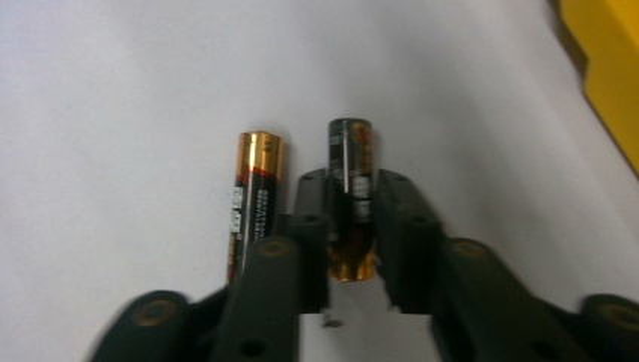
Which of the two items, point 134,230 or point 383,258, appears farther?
point 134,230

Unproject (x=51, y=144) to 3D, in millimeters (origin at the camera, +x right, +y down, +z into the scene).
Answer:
(-94, -13, 114)

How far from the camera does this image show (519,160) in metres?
0.111

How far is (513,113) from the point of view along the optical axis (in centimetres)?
11.2

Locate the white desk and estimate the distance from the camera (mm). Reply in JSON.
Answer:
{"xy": [113, 113], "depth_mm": 114}

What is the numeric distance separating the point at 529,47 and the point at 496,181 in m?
0.049

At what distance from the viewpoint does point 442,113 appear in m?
0.112

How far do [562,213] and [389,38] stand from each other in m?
0.084

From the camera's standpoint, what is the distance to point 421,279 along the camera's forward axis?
2.89 inches

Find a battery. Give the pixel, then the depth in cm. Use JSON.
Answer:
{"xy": [350, 177], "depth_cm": 8.8}

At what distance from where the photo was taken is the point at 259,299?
0.186 ft

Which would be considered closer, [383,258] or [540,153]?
[383,258]

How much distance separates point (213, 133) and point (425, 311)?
0.086 m

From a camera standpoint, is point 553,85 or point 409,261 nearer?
point 409,261

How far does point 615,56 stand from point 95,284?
0.585 feet

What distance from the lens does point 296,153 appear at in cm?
11.2

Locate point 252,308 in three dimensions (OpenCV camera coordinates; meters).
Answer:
(-0.011, 0.021, 0.055)

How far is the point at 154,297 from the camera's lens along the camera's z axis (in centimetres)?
6.1

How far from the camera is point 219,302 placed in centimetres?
6.9
